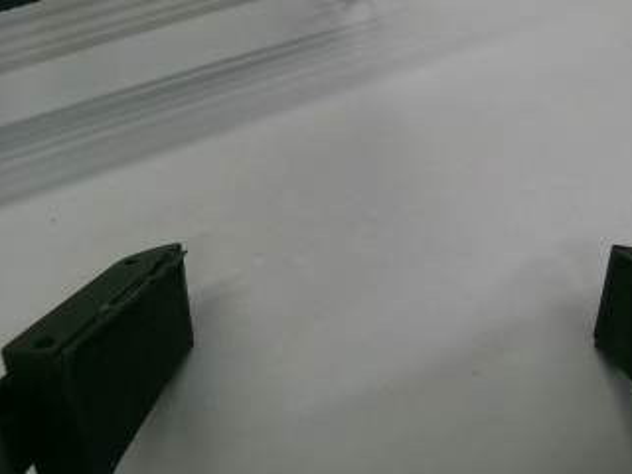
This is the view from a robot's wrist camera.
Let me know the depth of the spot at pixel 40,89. 14.2 cm or so.
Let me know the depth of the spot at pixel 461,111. 12.5 cm or so.
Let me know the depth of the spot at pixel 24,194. 12.5 cm or so.
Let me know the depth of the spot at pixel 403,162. 11.9 cm or so.
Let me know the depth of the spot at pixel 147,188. 12.2 cm or so.
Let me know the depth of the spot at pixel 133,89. 13.9 cm or so.
